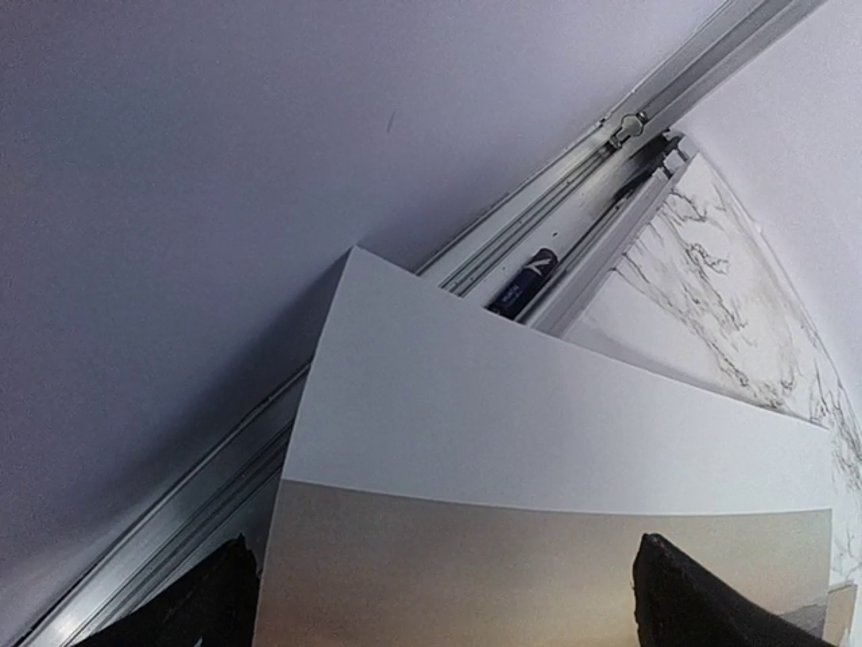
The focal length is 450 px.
Operator: gripper has to go left to reach the small battery?
Robot: No
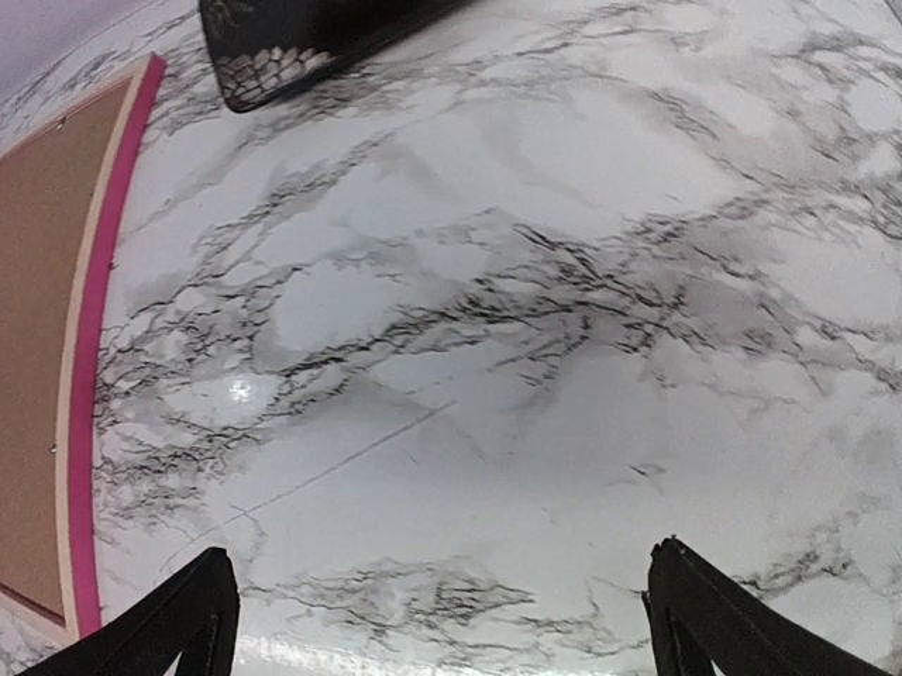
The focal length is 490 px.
Operator: gripper has to go left to reach the dark patterned plate at <274, 48>?
Robot: Yes
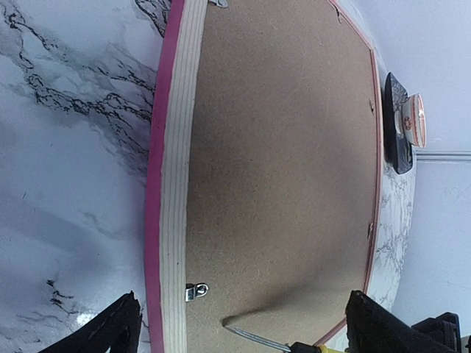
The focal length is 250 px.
Operator: gripper has to go left to reach the brown backing board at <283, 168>?
Robot: No
